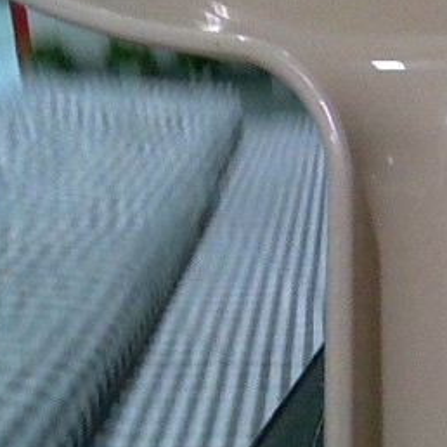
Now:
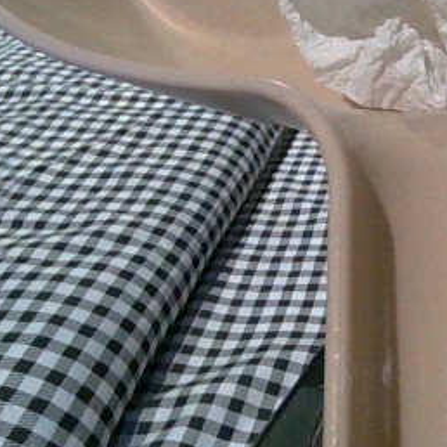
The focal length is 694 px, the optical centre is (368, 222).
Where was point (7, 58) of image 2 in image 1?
out of view
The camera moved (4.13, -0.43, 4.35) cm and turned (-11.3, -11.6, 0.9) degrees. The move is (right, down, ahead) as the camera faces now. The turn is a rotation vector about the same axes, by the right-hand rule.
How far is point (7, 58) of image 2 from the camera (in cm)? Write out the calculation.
Same point in image 1: out of view, so can't triangulate
Depth ≈ 87.5 cm
